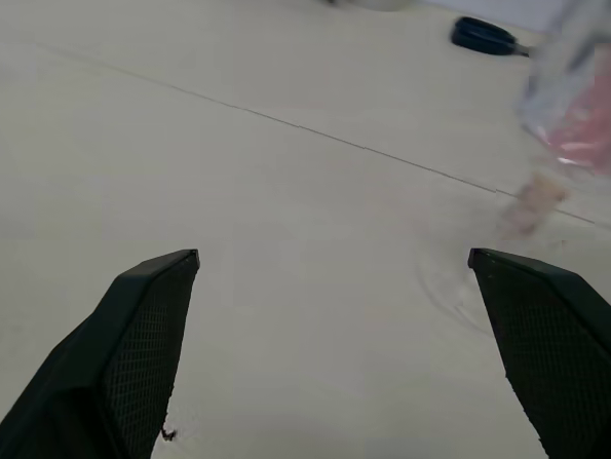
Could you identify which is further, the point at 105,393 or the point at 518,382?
the point at 518,382

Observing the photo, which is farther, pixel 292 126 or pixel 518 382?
pixel 292 126

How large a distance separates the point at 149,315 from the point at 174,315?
0.014 meters

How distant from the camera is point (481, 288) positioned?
101 mm

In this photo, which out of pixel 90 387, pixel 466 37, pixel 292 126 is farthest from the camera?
pixel 466 37

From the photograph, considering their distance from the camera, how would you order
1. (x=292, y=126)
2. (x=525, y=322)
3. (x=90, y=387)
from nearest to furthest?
(x=90, y=387) → (x=525, y=322) → (x=292, y=126)

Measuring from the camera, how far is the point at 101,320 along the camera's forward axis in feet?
0.209

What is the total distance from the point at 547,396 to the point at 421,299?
0.165 meters

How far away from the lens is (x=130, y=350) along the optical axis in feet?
0.208

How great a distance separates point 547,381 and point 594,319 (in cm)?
1.6

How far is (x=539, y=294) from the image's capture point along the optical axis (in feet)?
0.252

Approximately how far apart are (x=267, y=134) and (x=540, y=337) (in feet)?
0.931

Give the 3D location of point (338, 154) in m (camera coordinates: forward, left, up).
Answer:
(0.331, -0.028, 0.061)

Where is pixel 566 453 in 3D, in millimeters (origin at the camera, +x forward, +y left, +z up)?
(69, -44, -38)

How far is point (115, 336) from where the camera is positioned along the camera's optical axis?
61 mm

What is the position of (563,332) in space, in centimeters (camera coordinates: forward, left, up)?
(7.0, -4.4, -1.8)

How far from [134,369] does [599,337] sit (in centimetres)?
7.3

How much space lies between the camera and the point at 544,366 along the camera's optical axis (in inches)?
2.95

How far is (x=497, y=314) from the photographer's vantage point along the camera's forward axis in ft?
0.305

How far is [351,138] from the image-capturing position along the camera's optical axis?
1.151ft

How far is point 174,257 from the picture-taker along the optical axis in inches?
3.62

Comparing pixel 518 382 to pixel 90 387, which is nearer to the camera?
pixel 90 387
